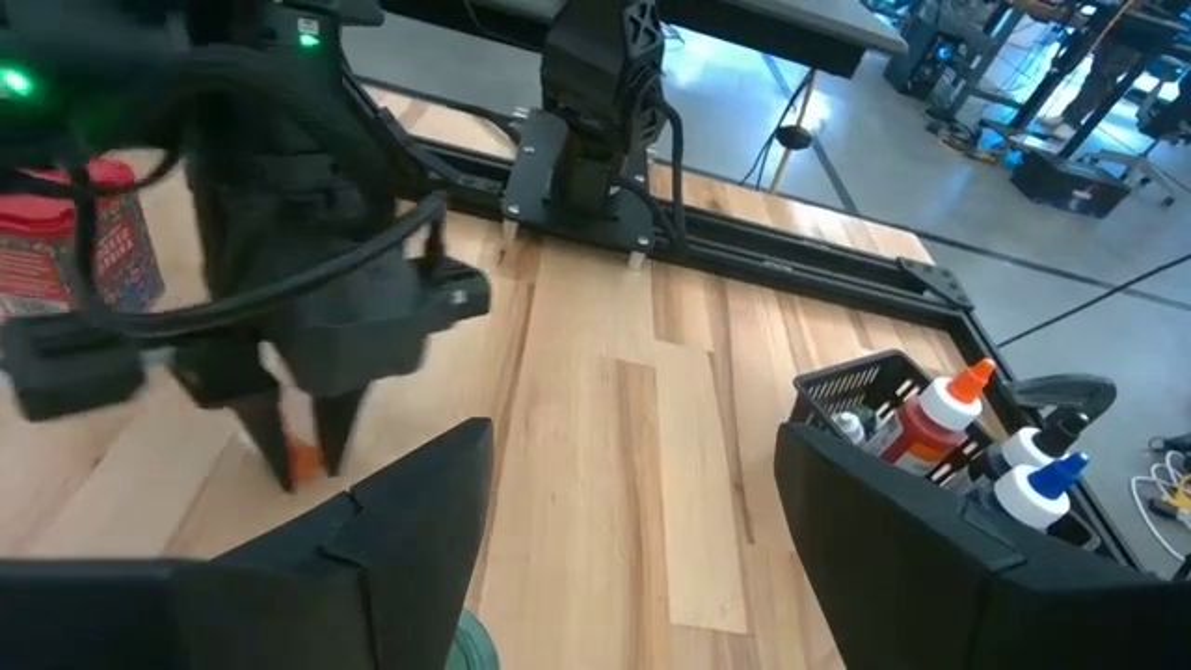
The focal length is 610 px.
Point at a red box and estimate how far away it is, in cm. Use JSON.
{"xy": [34, 216], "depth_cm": 26.7}
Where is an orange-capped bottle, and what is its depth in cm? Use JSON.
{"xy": [916, 438], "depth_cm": 32.2}
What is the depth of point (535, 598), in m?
0.285
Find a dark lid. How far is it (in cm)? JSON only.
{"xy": [1056, 436], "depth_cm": 30.3}
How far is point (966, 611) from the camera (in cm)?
6.0
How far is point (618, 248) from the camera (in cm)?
49.5
